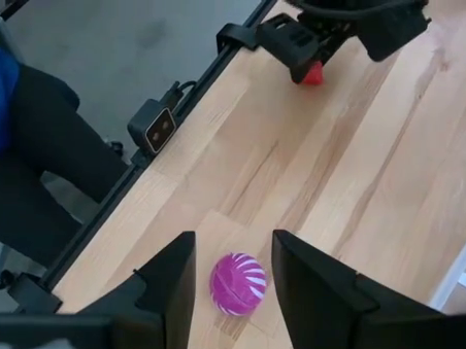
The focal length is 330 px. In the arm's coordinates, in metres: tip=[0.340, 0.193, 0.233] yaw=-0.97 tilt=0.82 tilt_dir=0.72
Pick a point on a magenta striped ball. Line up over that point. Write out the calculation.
Magenta striped ball: at (238, 273)
Where the gripper would land: (239, 308)
Offset right in the picture ≈ 0.001 m
Offset up in the picture ≈ 0.028 m
Picture right, in the arm's axes = (cos(yaw), sin(yaw)) = (cos(-0.97), sin(-0.97)) = (0.565, -0.825)
Picture up, in the arm's axes = (-sin(yaw), cos(yaw)) = (0.825, 0.565)
Move = offset right · picture right + offset up · picture up = 0.001 · (0.565, -0.825) + 0.028 · (0.825, 0.565) = (0.024, 0.015) m
Target = tip + move = (0.340, 0.193) + (0.024, 0.015) = (0.364, 0.208) m
Distance to move = √(0.024² + 0.015²) = 0.028 m
Lined up before the move (within 0.02 m)? 0.028 ≥ 0.02, so no
